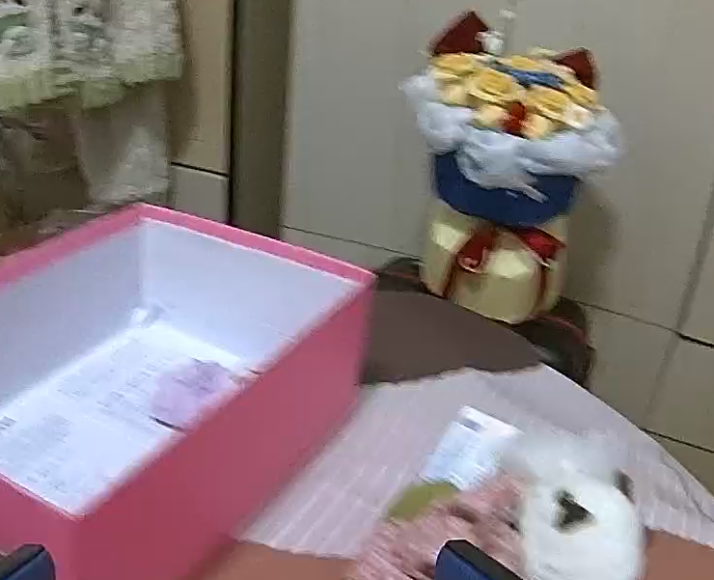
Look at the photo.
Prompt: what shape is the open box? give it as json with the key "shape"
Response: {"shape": "rectangular"}

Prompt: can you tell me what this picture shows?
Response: an open pink box and a white fluffy toy sit on a cloth-covered table, with a bouquet of yellow flowers in blue and cream wrapping behind them.

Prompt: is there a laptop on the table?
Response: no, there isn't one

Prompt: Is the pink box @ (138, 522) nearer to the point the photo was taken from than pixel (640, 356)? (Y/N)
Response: Y

